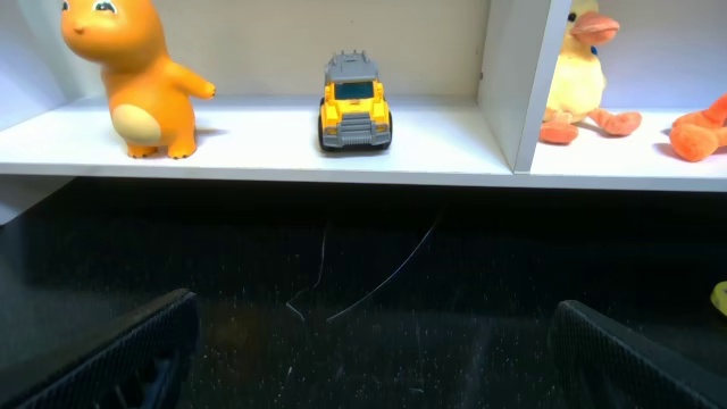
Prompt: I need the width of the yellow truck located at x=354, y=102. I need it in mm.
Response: I'd estimate 53 mm.

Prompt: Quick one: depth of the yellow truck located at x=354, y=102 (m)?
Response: Around 0.301 m.

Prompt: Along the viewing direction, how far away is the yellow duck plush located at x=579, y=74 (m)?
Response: It's roughly 0.323 m from the lens.

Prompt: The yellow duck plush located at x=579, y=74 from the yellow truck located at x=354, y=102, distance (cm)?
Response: That's roughly 20.3 cm.

